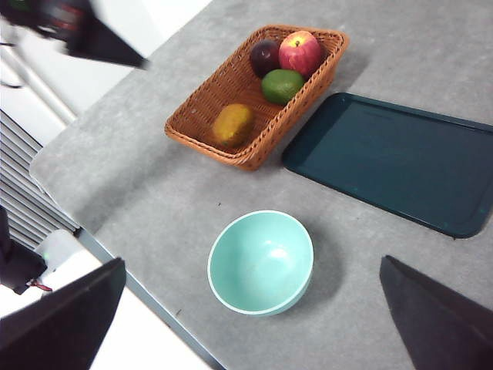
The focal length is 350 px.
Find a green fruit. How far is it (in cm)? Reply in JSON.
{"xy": [283, 84], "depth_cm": 53.2}
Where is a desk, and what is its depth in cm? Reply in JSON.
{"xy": [139, 193], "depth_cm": 58.1}
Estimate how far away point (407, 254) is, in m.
0.383
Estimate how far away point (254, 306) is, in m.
0.381
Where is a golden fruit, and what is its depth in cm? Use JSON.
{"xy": [232, 124], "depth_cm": 52.4}
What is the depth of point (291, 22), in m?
0.737
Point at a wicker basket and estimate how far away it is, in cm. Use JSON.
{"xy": [202, 116], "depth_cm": 59.7}
